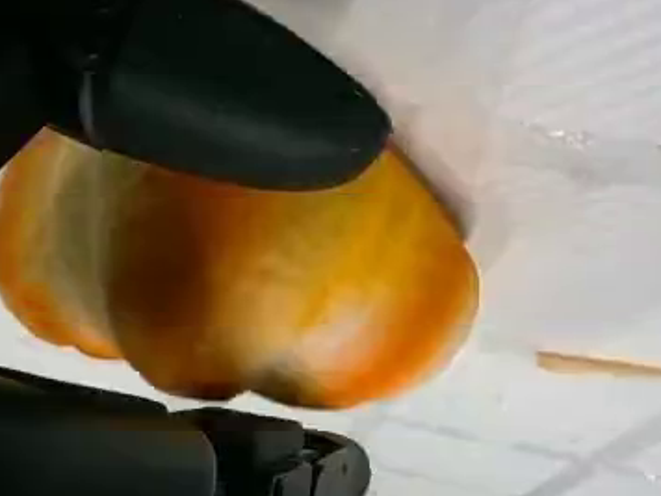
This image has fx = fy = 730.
[request] I'm wondering how far pixel (559, 0) is from the bread roll @ (247, 279). A rough figure will do.
[reply] About 60 millimetres.
[request] Nearer to camera: pixel (632, 372), or pixel (559, 0)?
[reply] Pixel (559, 0) is nearer the lens.
[request] Camera-to-bread roll @ (247, 279) range? A rough figure will do.
[reply] 116 millimetres from the camera.
[request] What distance separates pixel (331, 240) from pixel (411, 71)? A rough figure will do.
[reply] 30 millimetres
[request] Estimate the distance between the camera and pixel (331, 240). A rough figure will do.
[reply] Roughly 120 millimetres.
[request] What's the additional depth of pixel (656, 268) compared with pixel (411, 71)? A rough figure will do.
[reply] About 37 millimetres further away.
